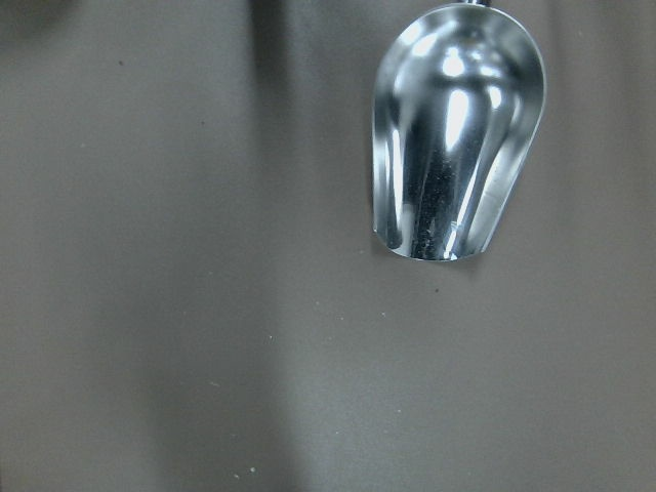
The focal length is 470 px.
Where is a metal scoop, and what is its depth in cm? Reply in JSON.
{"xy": [458, 97], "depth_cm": 28.1}
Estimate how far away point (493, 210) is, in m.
0.285
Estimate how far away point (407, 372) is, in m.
0.310
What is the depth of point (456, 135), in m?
0.284
